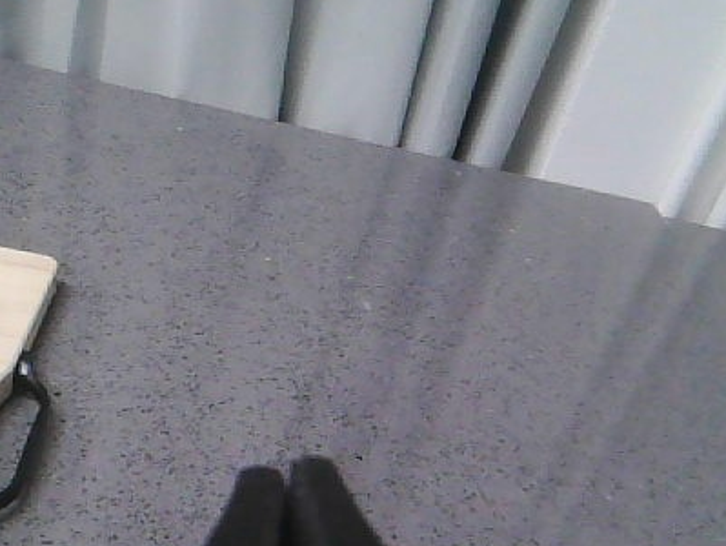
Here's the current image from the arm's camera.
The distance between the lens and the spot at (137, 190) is 60.2cm.
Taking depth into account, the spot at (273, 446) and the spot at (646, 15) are 50.7cm apart.
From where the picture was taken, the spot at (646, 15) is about 74.0cm away.
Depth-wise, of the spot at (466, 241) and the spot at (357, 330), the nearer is the spot at (357, 330).
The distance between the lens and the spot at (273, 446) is 41.9cm.
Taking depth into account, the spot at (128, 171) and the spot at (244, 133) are 13.7cm apart.
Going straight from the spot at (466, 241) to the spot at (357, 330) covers 17.2cm.
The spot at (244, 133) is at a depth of 73.2cm.
